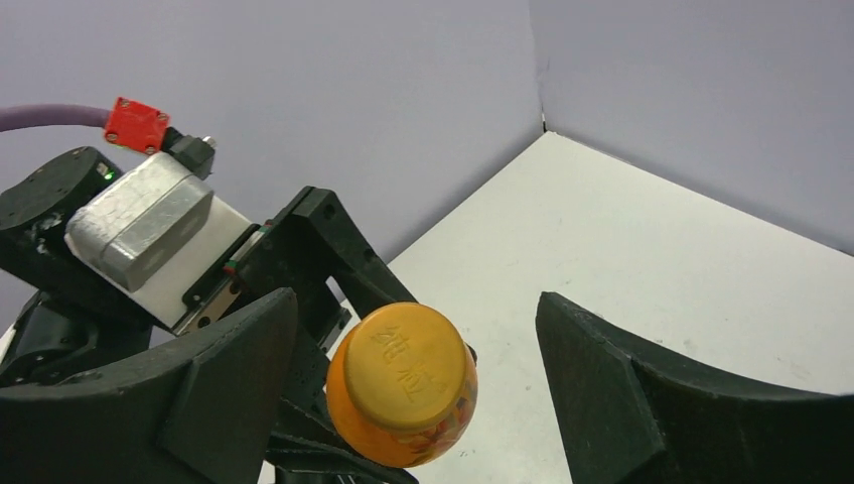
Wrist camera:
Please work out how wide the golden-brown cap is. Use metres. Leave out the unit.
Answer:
0.038
